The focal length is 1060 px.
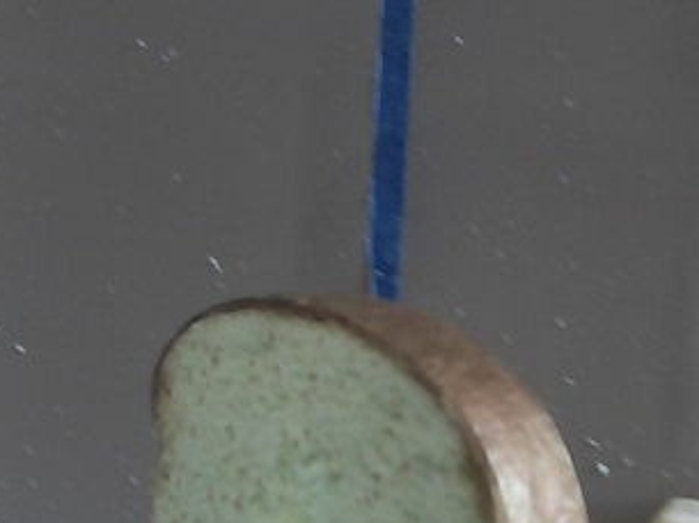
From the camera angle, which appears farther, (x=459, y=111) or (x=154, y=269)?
(x=154, y=269)

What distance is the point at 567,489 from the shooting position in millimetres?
151

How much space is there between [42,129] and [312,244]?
10.5cm

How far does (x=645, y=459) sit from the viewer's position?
0.831 feet

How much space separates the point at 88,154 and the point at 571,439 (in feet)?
0.566

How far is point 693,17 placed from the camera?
238 mm

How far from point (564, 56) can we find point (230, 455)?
0.445ft

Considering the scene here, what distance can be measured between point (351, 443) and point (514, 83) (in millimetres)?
132

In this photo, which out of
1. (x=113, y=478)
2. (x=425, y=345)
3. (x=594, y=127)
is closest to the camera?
(x=425, y=345)

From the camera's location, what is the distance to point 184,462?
0.180m

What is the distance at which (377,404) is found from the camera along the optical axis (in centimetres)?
15.5

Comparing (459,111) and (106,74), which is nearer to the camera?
(459,111)

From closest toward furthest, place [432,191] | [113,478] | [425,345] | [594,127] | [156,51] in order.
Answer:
[425,345] < [594,127] < [432,191] < [156,51] < [113,478]

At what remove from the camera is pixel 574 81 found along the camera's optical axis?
25.4 centimetres

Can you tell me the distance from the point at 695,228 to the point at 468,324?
6.4cm

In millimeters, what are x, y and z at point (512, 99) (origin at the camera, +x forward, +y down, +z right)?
(263, -40, 41)

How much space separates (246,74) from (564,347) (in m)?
0.118

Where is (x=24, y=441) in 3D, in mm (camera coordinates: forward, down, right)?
(361, 60, -107)

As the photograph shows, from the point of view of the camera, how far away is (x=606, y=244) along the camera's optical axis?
0.254m

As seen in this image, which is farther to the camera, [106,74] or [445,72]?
[106,74]

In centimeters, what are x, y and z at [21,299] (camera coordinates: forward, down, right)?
(35.5, 1.2, -10.6)

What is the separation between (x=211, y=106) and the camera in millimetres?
309

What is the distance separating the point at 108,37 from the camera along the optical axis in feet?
1.069
